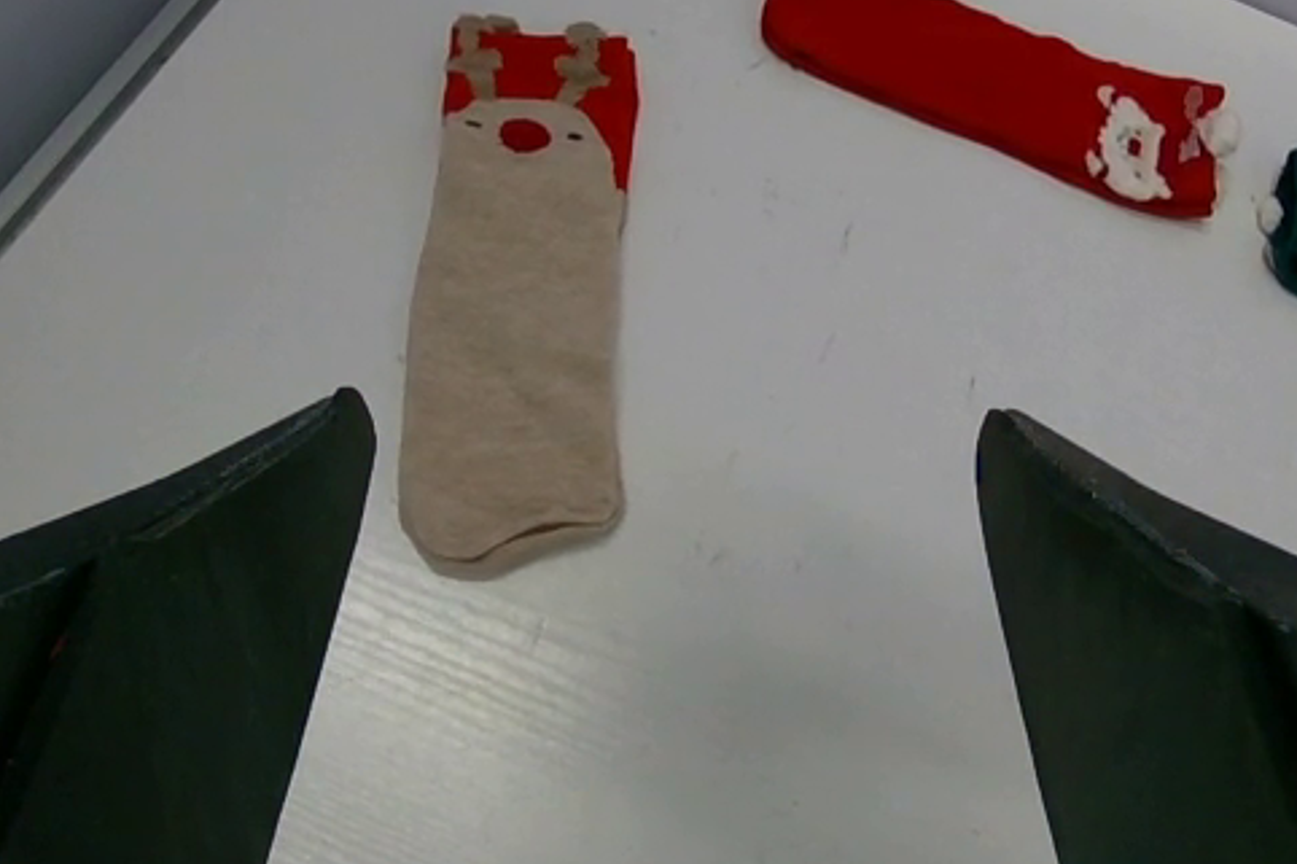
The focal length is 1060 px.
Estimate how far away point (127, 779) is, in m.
0.09
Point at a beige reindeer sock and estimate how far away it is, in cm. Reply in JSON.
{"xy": [512, 472], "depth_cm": 38.0}
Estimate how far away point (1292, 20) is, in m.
0.61
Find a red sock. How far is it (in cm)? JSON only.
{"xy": [1123, 133], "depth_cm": 52.1}
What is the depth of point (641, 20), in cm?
51.0
